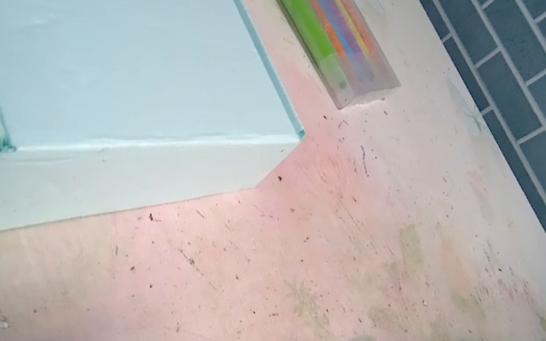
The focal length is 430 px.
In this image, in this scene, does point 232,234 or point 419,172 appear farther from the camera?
point 419,172

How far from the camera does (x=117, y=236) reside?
6.90 inches

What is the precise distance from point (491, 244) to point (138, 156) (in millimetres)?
426

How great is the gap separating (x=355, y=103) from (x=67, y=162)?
30.2 cm

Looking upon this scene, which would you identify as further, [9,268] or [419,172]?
[419,172]

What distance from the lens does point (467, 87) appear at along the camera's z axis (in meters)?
0.767

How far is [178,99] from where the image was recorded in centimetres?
18.0

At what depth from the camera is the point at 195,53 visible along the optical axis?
203 mm

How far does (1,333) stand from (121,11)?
0.410 ft

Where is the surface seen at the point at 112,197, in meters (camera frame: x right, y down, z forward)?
(-0.066, 0.011, 0.169)

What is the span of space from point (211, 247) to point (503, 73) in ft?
2.169

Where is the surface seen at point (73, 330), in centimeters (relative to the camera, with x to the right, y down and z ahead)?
(-7.3, 5.4, 14.2)

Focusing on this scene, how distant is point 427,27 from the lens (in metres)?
0.702

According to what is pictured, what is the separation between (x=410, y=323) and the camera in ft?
0.982

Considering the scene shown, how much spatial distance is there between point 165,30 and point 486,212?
0.435 m

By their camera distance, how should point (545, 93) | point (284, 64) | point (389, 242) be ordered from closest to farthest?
point (389, 242) → point (284, 64) → point (545, 93)

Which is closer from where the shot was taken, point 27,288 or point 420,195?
point 27,288

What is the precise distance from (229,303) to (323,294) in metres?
0.072

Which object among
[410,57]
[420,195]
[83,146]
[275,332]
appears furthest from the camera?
[410,57]

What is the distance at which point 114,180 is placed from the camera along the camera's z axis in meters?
0.161

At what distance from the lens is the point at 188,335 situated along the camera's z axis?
0.572 ft

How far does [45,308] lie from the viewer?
0.140 m

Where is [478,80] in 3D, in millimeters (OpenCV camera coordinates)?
(310, -118, 757)
